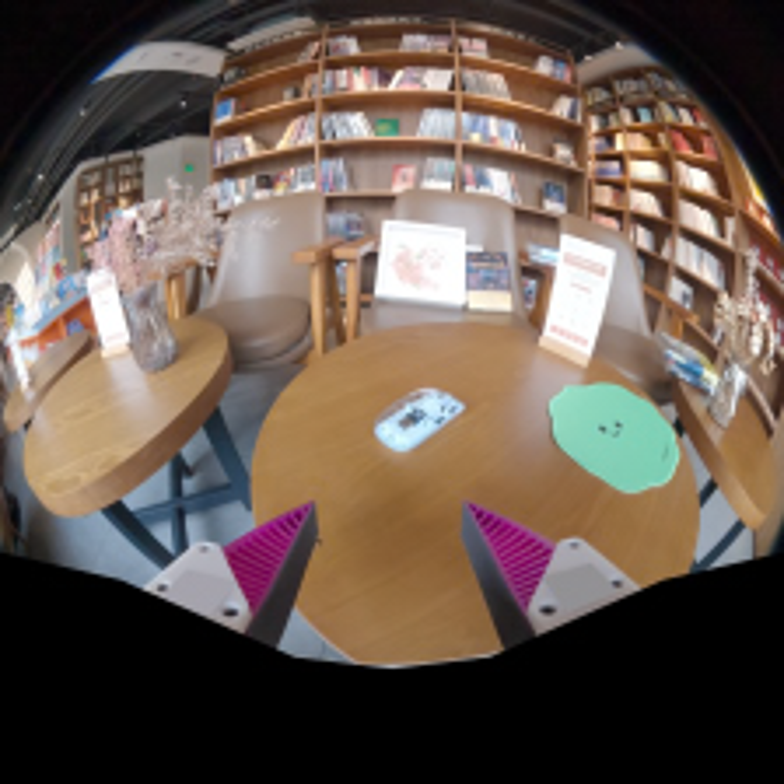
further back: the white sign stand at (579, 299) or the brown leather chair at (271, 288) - The brown leather chair.
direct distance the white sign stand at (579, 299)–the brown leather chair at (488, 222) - 26.5in.
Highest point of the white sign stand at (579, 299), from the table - 8.0in.
